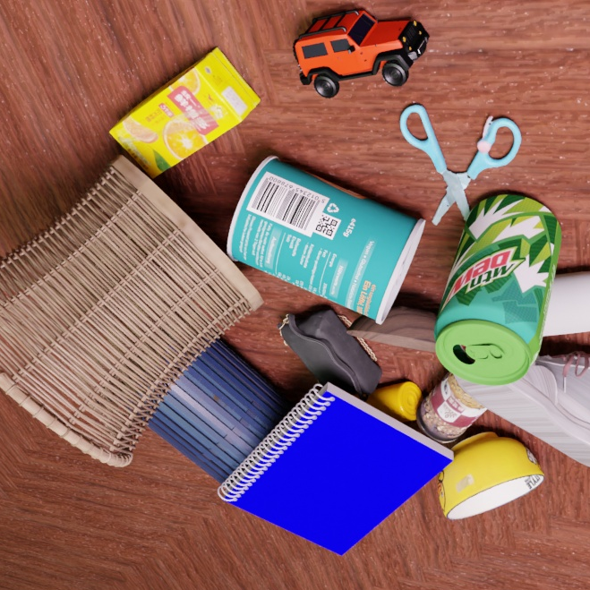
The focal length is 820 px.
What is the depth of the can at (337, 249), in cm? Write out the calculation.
Opposite edges: (238, 202), (406, 273)
True size ≈ 16.0 cm
Size in the image = √((406 − 238)² + (273 − 202)²) = 182 px
Depth = focal length × true size ÷ size in the image = 820 × 16.0 ÷ 182 = 72.1 cm
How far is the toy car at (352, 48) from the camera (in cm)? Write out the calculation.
Opposite edges: (295, 60), (428, 38)
True size ≈ 9.9 cm
Size in the image = √((428 − 295)² + (60 − 38)²) = 135 px
Depth = focal length × true size ÷ size in the image = 820 × 9.9 ÷ 135 = 60.1 cm
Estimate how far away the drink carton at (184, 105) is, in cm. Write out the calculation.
Opposite edges: (130, 155), (240, 74)
True size ≈ 11.9 cm
Size in the image = √((240 − 130)² + (155 − 74)²) = 137 px
Depth = focal length × true size ÷ size in the image = 820 × 11.9 ÷ 137 = 71.2 cm
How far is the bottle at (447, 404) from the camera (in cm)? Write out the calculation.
Opposite edges: (424, 433), (466, 392)
True size ≈ 6.1 cm
Size in the image = √((466 − 424)² + (433 − 392)²) = 59 px
Depth = focal length × true size ÷ size in the image = 820 × 6.1 ÷ 59 = 84.8 cm
